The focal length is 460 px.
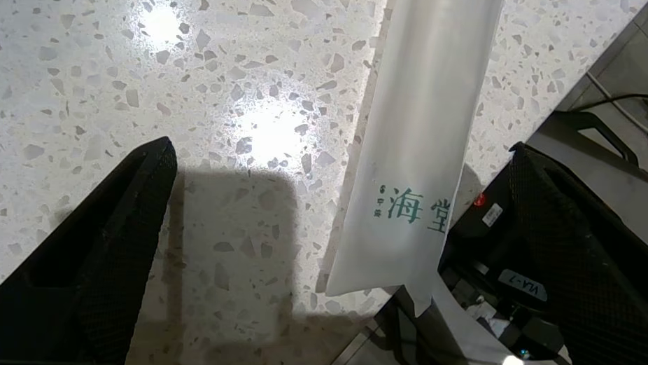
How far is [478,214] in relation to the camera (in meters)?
0.786

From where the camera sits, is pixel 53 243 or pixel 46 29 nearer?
pixel 53 243

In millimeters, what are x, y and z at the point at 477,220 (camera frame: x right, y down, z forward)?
(262, 65, 791)

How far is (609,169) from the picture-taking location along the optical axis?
818 mm

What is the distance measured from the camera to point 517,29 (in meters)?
0.157

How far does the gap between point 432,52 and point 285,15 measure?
0.046m

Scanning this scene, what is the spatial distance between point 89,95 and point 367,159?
3.24 inches

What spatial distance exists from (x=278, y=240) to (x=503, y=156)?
0.264ft

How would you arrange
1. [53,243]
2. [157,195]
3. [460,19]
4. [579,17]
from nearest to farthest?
[53,243], [157,195], [460,19], [579,17]

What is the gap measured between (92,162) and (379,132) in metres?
0.083

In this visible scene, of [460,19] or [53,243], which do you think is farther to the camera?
[460,19]

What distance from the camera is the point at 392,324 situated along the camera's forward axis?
2.873 feet

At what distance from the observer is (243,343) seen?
0.447 ft

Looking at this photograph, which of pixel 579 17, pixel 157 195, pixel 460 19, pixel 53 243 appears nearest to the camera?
pixel 53 243

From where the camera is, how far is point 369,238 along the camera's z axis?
0.124m

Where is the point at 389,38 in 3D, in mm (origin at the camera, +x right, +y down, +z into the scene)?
(19, -43, 138)

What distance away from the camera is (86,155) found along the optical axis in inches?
5.05

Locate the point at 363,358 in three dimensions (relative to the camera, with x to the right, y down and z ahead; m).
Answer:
(0.086, 0.388, 1.011)

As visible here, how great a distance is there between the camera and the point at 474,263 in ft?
2.679

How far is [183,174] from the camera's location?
133mm

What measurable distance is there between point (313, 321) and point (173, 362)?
0.043 meters
